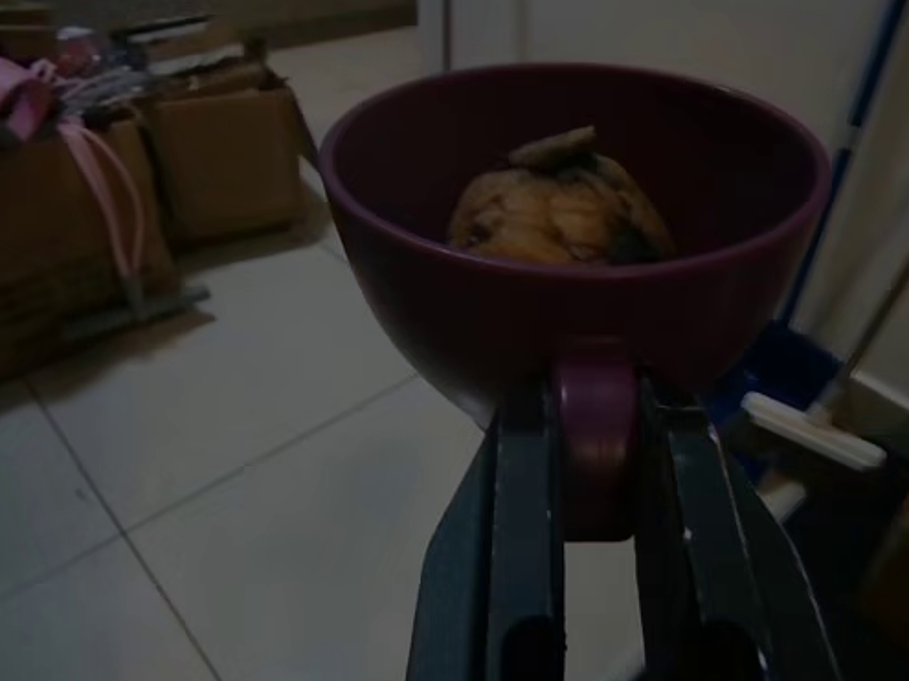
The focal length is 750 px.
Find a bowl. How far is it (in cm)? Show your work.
Location: (575, 230)
Edges: (334, 126), (760, 329)
Size in the image = √((760 - 334)² + (329 - 126)²) = 472 px
Actual size ≈ 8.3 cm
Distance from the camera = focal length × actual size / size in the image = 750 × 8.3 / 472 = 13.2 cm
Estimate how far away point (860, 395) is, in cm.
114.0
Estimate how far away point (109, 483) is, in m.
0.977
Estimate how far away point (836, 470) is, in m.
1.032
